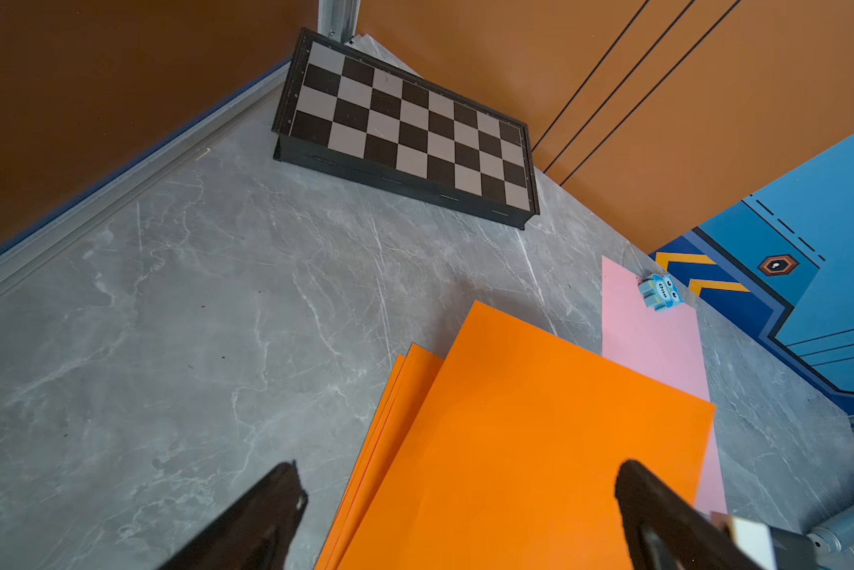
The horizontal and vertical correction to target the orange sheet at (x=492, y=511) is 0.024 m right and 0.171 m down.
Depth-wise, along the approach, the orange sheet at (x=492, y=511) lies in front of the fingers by 0.095 m.
